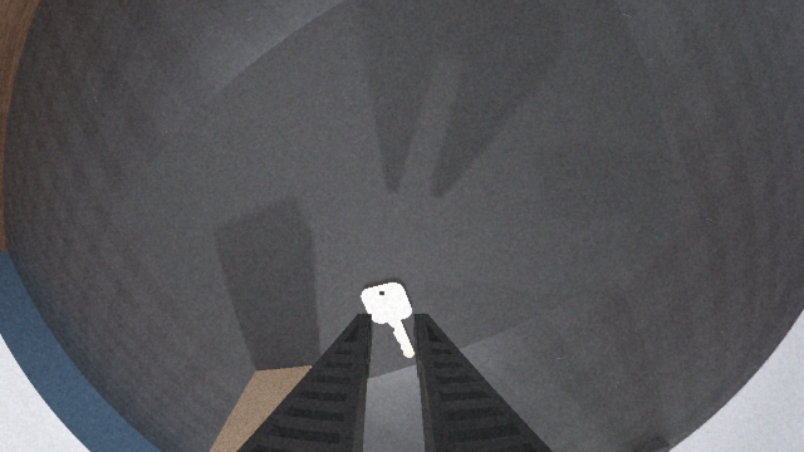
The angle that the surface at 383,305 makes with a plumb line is 90 degrees.
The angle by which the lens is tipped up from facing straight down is 20 degrees.
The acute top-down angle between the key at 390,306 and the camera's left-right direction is 72 degrees.
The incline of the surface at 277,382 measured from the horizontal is 90 degrees.
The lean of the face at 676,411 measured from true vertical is 90 degrees.
